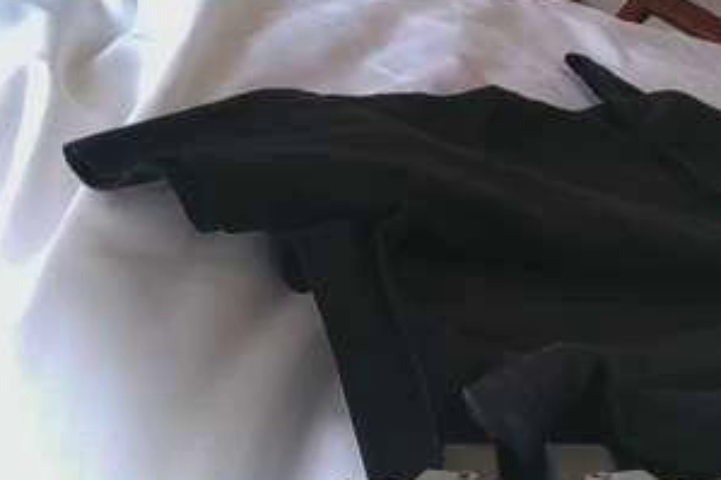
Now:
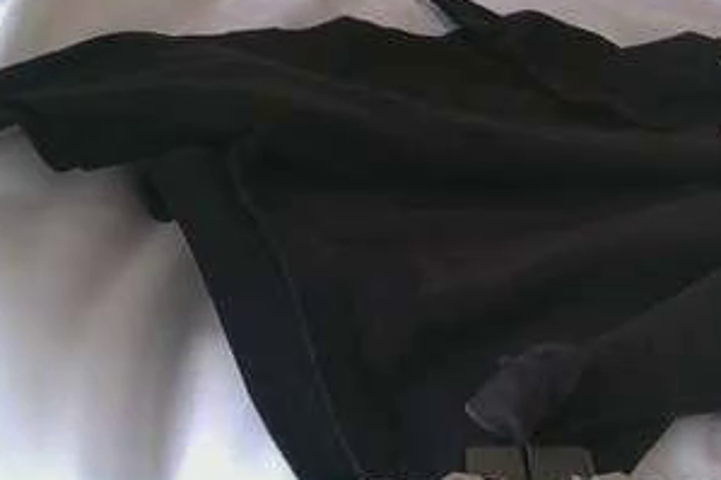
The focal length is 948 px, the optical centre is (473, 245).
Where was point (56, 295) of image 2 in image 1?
[186, 361]
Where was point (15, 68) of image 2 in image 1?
[169, 118]
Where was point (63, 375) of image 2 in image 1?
[186, 449]
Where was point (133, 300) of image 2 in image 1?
[262, 374]
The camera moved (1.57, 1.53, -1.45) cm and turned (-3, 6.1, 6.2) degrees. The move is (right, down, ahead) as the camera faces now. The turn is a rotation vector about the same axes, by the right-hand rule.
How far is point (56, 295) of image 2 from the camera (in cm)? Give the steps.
Match in image 1: (186, 361)
Lens distortion: small
Corrected for the turn = (186, 361) rotated by (3, -6.1, -6.2) degrees = (86, 351)
Parallax in y = 351 − 295 = 56 px
Pixels from centre = 351 − 245 = 106 px
Depth = (focal length × move down − pixels from centre × move ahead) ÷ parallax = (948 × 1.53 − 106 × (-1.45)) ÷ 56 = (1450.44 − (-153.7)) ÷ 56 = 1604.14 ÷ 56 = 28.6 cm
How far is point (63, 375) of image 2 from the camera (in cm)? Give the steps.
Match in image 1: (186, 449)
Lens distortion: small
Corrected for the turn = (186, 449) rotated by (3, -6.1, -6.2) degrees = (98, 440)
Parallax in y = 440 − 375 = 65 px
Pixels from centre = 440 − 245 = 195 px
Depth = (focal length × move down − pixels from centre × move ahead) ÷ parallax = (948 × 1.53 − 195 × (-1.45)) ÷ 65 = (1450.44 − (-282.75)) ÷ 65 = 1733.19 ÷ 65 = 26.7 cm
